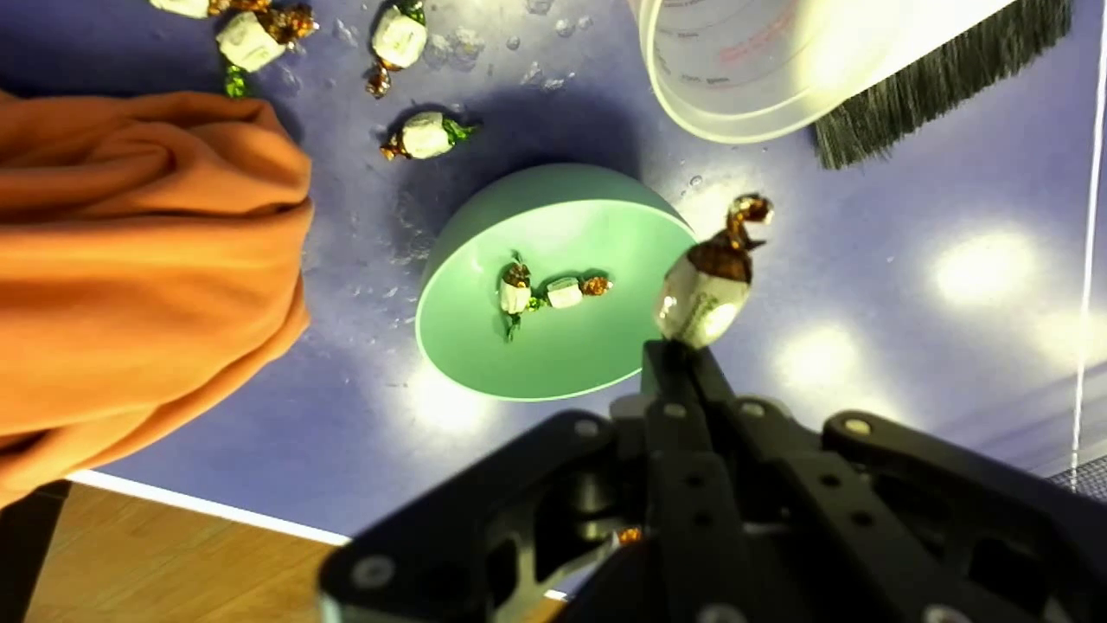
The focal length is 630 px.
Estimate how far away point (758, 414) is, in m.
0.126
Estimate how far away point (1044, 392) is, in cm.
73.8
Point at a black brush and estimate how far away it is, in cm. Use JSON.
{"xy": [942, 86], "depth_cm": 37.1}
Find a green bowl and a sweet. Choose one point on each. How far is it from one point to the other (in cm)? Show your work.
Green bowl: pixel (554, 368), depth ≈ 42.9 cm
Sweet: pixel (705, 299), depth ≈ 14.6 cm
Offset across the image ≈ 5.4 cm
Depth offset = 42.9 - 14.6 = 28.3 cm
Distance = √(offset across the image² + depth offset²) = √(5.4² + 28.3²) = 28.8 cm
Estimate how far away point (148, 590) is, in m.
2.518
